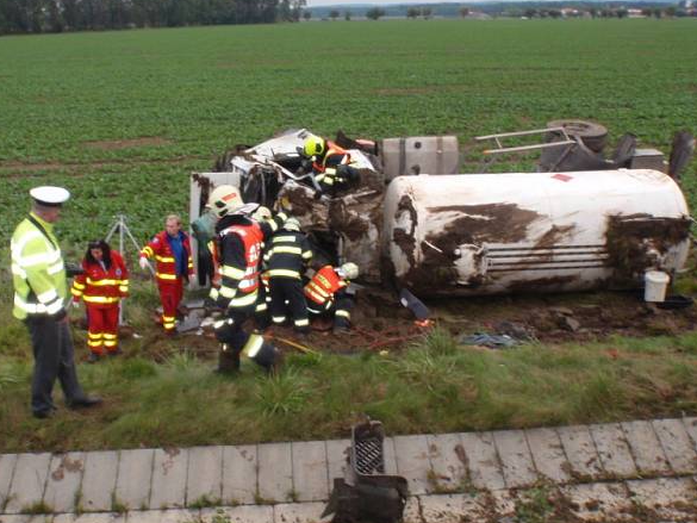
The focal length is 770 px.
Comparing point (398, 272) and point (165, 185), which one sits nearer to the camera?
point (398, 272)

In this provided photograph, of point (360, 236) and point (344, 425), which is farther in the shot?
point (360, 236)

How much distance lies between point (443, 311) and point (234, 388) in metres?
3.29

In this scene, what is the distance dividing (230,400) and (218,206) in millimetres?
1723

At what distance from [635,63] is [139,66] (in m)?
28.8

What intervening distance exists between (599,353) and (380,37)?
65.6 metres

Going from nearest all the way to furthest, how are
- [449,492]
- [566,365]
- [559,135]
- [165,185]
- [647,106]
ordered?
[449,492] < [566,365] < [559,135] < [165,185] < [647,106]

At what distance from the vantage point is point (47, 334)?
219 inches

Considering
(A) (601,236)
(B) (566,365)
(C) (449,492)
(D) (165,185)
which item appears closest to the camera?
(C) (449,492)

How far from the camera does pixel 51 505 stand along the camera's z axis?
5.15 metres

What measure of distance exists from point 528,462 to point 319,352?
2209 millimetres

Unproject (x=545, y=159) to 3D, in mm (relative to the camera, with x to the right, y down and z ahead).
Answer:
(2660, -1391, 10541)

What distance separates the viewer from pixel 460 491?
17.7 ft

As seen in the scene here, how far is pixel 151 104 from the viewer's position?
29.5 m

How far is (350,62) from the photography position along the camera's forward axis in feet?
150

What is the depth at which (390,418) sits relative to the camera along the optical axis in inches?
226

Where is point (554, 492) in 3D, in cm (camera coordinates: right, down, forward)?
(141, 159, 539)

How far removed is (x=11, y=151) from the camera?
20.2m

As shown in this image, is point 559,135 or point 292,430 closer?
point 292,430

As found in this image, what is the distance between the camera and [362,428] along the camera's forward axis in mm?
5301

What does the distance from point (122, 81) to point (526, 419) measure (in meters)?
36.8

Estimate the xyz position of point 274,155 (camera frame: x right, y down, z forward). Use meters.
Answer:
(-0.94, -1.35, 9.76)

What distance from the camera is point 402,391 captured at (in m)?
5.97
